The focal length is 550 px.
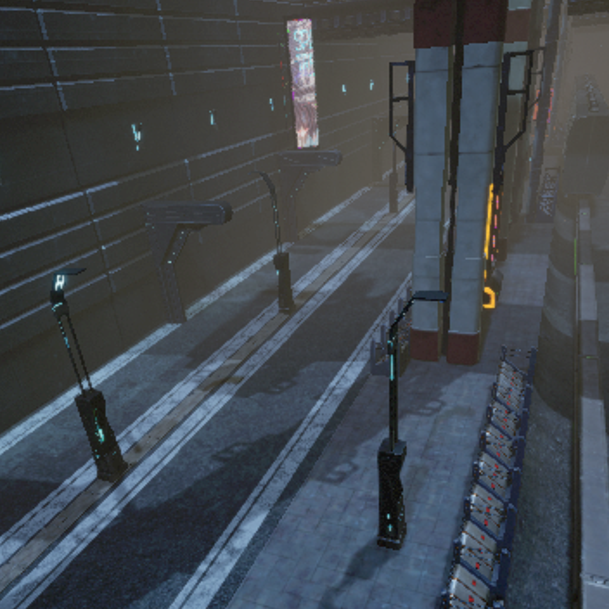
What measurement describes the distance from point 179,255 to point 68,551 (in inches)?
511

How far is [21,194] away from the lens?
17348 mm

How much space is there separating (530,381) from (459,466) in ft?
15.3

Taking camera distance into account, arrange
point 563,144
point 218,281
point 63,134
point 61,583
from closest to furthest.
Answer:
1. point 61,583
2. point 63,134
3. point 218,281
4. point 563,144

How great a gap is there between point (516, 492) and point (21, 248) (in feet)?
50.2

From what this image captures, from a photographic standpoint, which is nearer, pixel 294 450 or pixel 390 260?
pixel 294 450

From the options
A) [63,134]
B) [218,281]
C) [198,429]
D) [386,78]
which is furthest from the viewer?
[386,78]

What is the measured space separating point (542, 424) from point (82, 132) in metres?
17.4

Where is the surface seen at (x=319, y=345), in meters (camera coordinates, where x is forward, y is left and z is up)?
(20.56, -0.56, -1.63)

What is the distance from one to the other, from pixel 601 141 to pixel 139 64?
29281 millimetres

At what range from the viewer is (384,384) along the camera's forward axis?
57.3 ft

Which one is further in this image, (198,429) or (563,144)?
(563,144)

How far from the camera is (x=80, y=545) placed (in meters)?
11.9

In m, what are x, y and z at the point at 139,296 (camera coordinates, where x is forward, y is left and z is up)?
(22.32, 6.52, 0.14)

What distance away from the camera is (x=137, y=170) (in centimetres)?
2238

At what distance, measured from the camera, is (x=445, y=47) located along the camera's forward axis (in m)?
15.2

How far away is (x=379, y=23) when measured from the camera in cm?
3297

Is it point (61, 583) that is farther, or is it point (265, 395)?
point (265, 395)

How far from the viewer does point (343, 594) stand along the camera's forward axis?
10.1m

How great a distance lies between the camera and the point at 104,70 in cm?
2011

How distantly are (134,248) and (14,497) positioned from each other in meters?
10.6

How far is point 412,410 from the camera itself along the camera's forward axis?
52.3 ft

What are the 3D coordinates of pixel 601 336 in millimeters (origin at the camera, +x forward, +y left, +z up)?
(21650, -11685, -1381)
